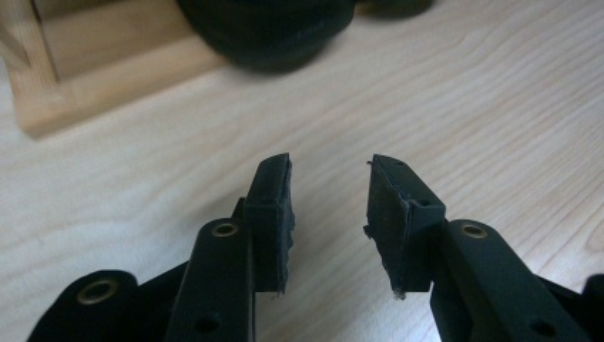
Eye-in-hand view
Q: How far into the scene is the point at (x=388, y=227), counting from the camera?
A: About 0.078 metres
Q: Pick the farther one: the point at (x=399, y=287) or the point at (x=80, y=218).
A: The point at (x=80, y=218)
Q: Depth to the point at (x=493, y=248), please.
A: About 0.061 metres
